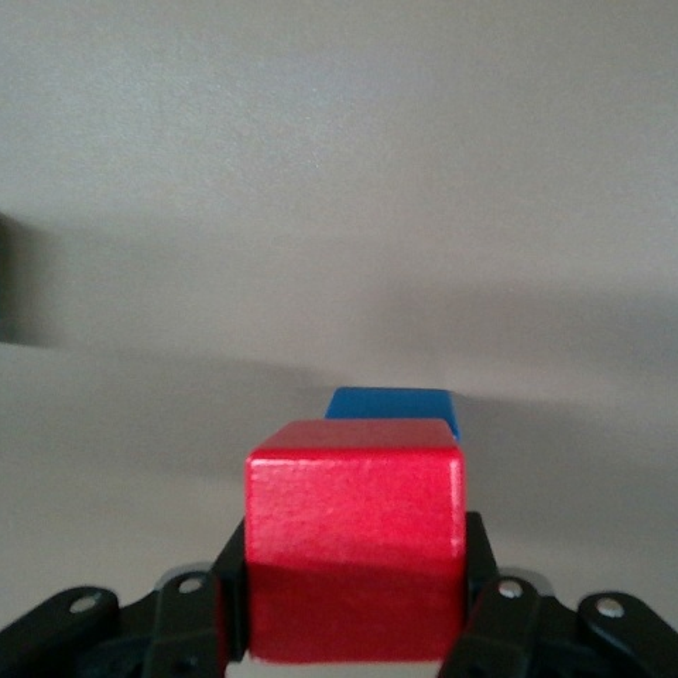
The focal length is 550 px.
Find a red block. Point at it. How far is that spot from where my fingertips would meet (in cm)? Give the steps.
Where the fingertips would meet: at (368, 540), depth ≈ 16.4 cm
Red block: at (355, 521), depth ≈ 12.5 cm
Forward = object depth - fingertip depth = 12.5 - 16.4 = -3.9 cm
Right of the fingertips ≈ -0.1 cm
Down from the fingertips ≈ -1.8 cm
Distance = sqrt(forward^2 + right^2 + down^2) = sqrt((-3.9)^2 + (-0.1)^2 + (-1.8)^2) = 4.3 cm
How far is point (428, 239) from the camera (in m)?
0.215
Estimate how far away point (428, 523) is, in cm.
12.5
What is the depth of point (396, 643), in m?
0.125
